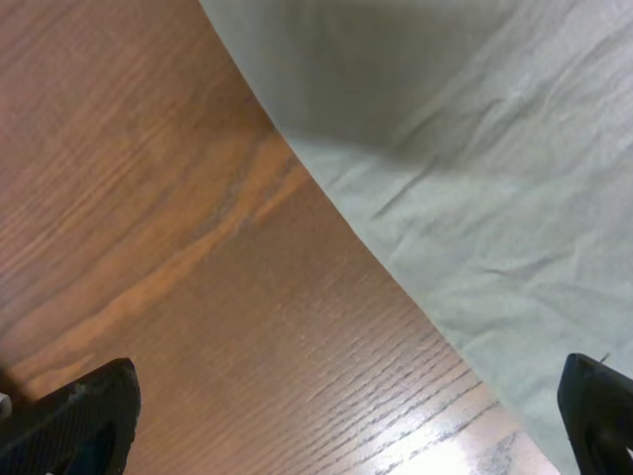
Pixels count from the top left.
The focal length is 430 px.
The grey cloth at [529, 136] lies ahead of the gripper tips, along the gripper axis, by 140 millimetres.
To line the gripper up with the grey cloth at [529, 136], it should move 89 millimetres to the right and 29 millimetres up.
